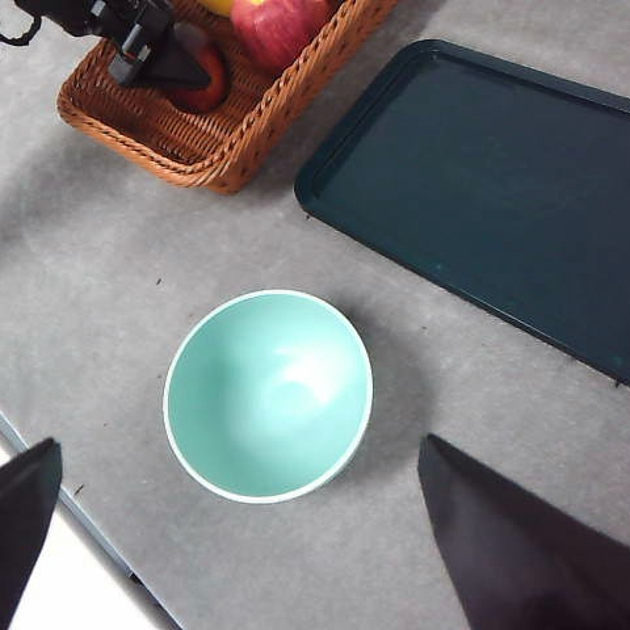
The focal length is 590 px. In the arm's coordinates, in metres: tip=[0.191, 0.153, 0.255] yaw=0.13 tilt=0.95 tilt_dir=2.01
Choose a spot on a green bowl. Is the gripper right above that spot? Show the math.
Green bowl: pixel (269, 395)
Going straight down, the gripper lands at: (406, 574)
Error right in the picture ≈ -0.070 m
Error up in the picture ≈ 0.104 m
Picture right, in the arm's axes = (cos(yaw), sin(yaw)) = (cos(0.13), sin(0.13)) = (0.992, 0.130)
Picture up, in the arm's axes = (-sin(yaw), cos(yaw)) = (-0.130, 0.992)
Move = error right * picture right + error up * picture up = -0.070 * (0.992, 0.130) + 0.104 * (-0.130, 0.992) = (-0.083, 0.094) m
Target = tip + move = (0.191, 0.153) + (-0.083, 0.094) = (0.108, 0.247) m
Length of the move = sqrt((-0.083)^2 + 0.094^2) = 0.125 m
Lined up (within 0.02 m)? 0.125 >= 0.02, so no
